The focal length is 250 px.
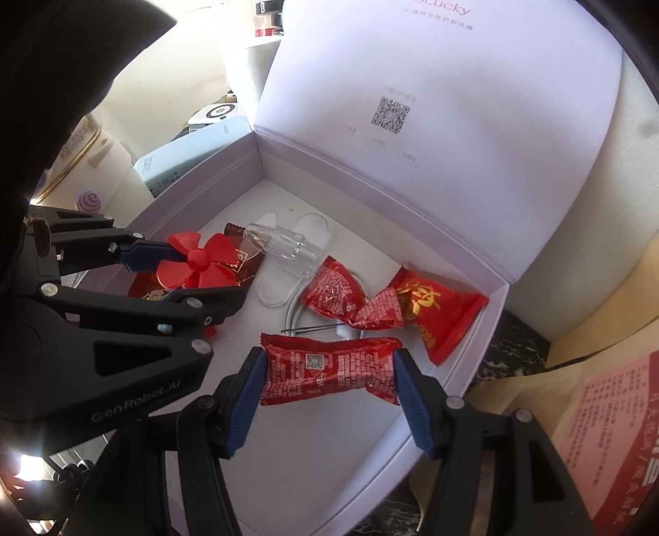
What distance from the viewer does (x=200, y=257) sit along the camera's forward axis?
0.422 feet

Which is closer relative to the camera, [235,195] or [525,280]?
[525,280]

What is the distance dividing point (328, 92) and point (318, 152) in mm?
43

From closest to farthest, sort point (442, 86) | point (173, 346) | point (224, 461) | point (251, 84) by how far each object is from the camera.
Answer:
point (173, 346) → point (442, 86) → point (224, 461) → point (251, 84)

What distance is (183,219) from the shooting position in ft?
0.56

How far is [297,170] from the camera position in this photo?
178mm

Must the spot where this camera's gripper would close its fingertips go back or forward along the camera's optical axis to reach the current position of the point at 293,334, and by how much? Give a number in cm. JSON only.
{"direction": "forward", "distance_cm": 2.4}

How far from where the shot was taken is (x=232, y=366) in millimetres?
148

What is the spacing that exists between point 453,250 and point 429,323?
0.04m

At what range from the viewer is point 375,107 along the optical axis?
0.383ft

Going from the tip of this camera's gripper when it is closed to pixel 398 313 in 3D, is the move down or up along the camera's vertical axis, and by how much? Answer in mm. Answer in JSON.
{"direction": "up", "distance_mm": 22}

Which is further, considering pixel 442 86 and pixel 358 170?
pixel 358 170

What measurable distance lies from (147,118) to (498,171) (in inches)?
26.59

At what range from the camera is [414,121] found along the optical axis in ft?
0.36

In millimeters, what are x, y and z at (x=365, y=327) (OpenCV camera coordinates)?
(19, 22, 130)

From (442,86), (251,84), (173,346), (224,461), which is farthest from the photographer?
(251,84)

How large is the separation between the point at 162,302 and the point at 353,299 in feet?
0.32

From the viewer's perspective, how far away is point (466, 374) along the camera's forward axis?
0.330 feet

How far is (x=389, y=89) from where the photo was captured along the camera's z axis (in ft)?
0.35

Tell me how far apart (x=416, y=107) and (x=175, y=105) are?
0.52 metres

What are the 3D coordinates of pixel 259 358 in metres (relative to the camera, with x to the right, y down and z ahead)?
(-0.029, 0.031, 0.103)

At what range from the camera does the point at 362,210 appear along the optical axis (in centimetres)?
16.4

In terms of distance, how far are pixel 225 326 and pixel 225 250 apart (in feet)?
0.17

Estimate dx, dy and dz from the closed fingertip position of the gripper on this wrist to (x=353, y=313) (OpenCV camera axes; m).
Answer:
(0.013, -0.021, 0.009)

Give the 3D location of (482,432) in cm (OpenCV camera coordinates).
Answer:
(5.2, 4.9, 6.2)

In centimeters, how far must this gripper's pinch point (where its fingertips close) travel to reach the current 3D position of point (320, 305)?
3.4
